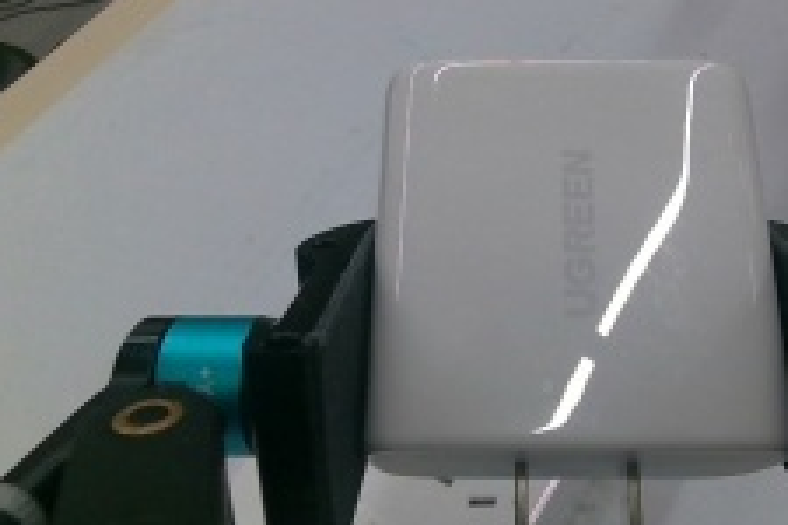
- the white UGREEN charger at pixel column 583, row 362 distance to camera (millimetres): 91
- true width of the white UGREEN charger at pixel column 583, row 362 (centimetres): 5.0
